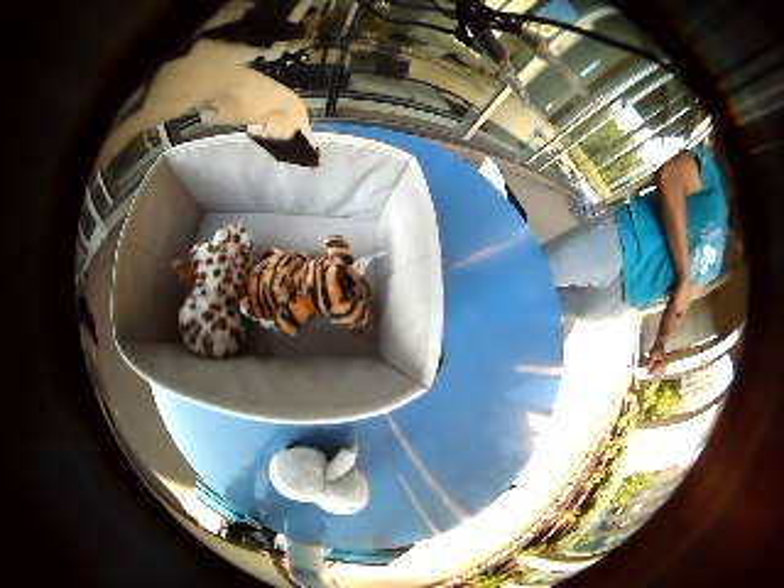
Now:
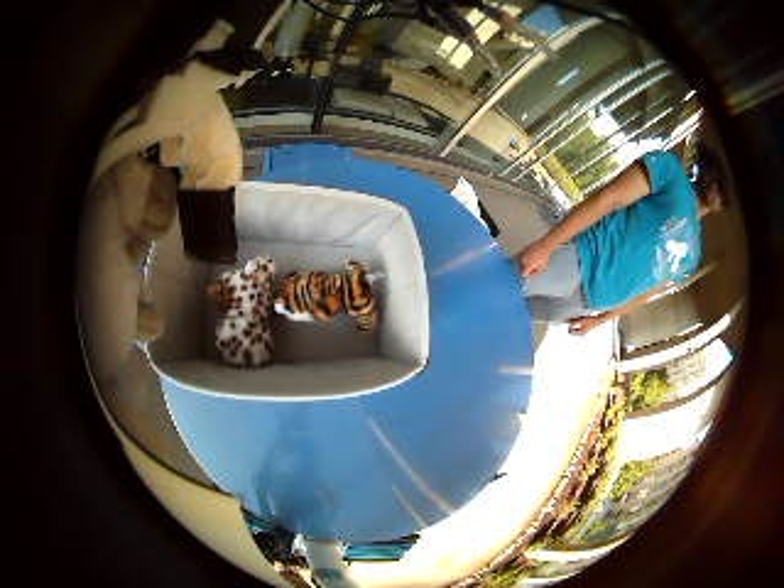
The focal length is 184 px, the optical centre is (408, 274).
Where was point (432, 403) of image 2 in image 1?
[443, 415]
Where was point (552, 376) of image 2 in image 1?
[574, 377]
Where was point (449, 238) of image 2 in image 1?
[473, 216]
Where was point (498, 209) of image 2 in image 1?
[524, 198]
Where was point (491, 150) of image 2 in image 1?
[515, 137]
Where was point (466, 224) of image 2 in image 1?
[493, 202]
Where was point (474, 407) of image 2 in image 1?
[493, 420]
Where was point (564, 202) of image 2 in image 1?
[591, 195]
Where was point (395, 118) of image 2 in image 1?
[414, 101]
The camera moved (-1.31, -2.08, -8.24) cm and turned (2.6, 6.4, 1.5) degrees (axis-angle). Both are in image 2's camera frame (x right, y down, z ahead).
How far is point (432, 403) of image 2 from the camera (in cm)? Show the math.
Same point in image 1: (443, 415)
Lens distortion: too large to triangulate
Depth by eye ≈ 34.8 cm
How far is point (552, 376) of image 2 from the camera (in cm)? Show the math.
Same point in image 1: (574, 377)
Lens distortion: too large to triangulate
Depth by eye ≈ 203.7 cm
